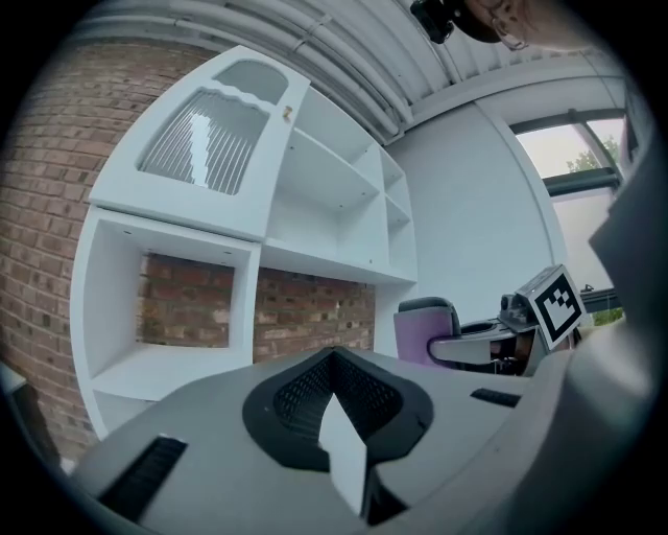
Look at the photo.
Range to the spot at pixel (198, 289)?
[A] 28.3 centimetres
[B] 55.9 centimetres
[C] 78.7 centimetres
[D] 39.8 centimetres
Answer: [D] 39.8 centimetres
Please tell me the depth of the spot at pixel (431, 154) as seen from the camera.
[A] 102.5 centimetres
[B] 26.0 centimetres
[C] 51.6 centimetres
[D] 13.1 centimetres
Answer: [A] 102.5 centimetres
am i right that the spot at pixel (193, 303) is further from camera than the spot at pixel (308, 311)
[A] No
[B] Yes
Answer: [A] No
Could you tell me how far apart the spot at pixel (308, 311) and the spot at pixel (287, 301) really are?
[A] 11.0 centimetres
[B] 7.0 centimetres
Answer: [A] 11.0 centimetres
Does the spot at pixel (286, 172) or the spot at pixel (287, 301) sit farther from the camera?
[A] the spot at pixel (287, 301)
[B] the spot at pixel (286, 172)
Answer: [A] the spot at pixel (287, 301)
